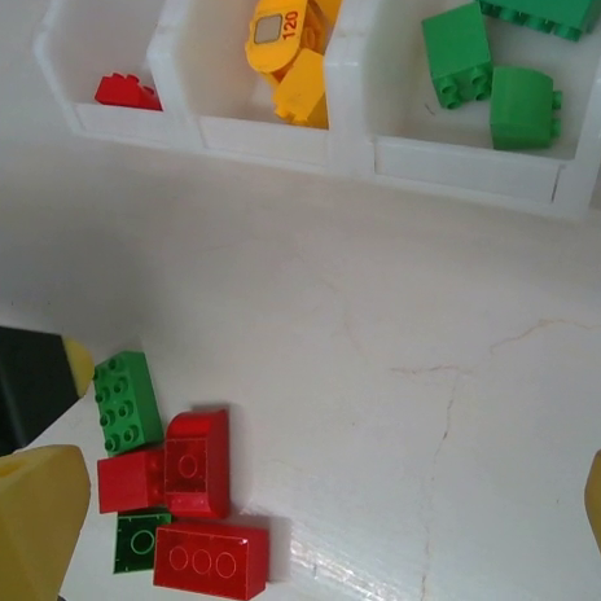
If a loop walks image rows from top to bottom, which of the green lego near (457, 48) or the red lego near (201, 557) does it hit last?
The red lego.
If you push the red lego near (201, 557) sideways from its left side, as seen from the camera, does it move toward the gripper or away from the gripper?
Toward the gripper.
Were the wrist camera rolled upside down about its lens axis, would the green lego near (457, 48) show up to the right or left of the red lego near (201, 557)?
Left.
